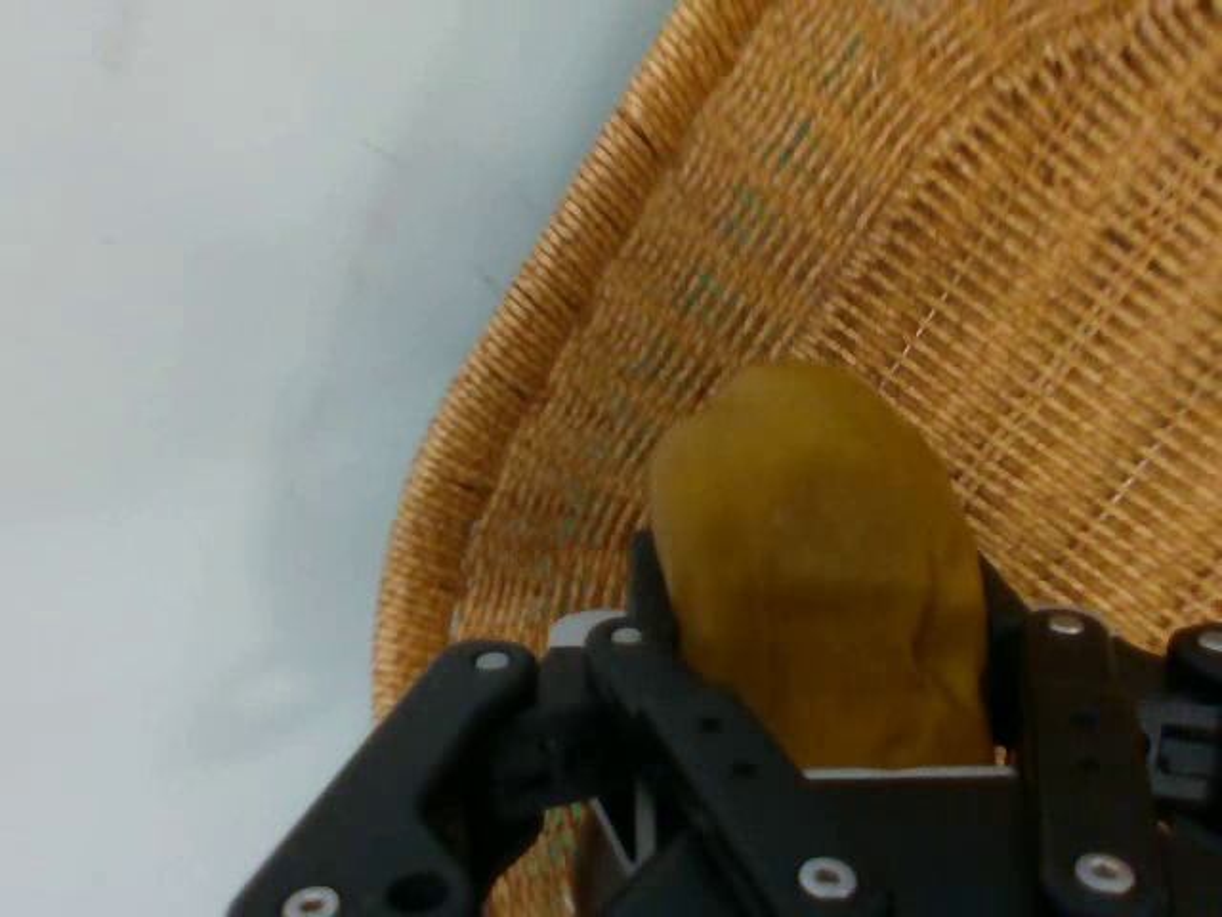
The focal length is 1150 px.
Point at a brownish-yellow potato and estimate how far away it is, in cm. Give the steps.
Position in the image: (821, 554)
Endpoints: (671, 598), (976, 547)
Apparent span = sqrt((976 - 671)**2 + (598 - 547)**2) = 309 px
Real span ~ 4.4 cm
Distance from the camera = focal length * real span / apparent span = 1150 * 4.4 / 309 = 16.4 cm
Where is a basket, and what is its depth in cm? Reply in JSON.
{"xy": [573, 381], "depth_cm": 28.8}
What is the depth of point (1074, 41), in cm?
28.2
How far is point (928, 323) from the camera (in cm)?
29.2
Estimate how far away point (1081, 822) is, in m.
0.102
